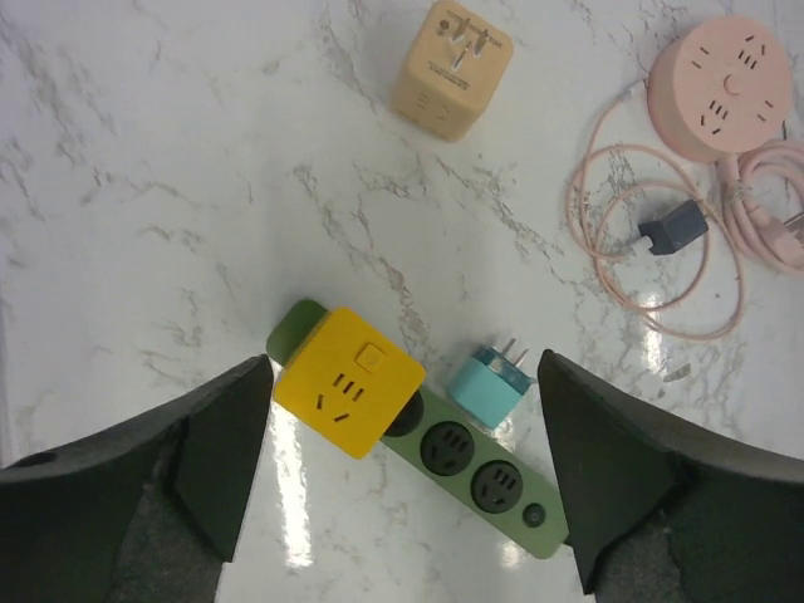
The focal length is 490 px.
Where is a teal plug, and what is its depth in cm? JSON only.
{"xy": [490, 383], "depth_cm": 33.3}
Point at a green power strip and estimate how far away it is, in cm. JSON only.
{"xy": [534, 521], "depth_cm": 34.0}
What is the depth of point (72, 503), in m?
0.061
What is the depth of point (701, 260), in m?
0.391
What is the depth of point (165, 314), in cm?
32.3
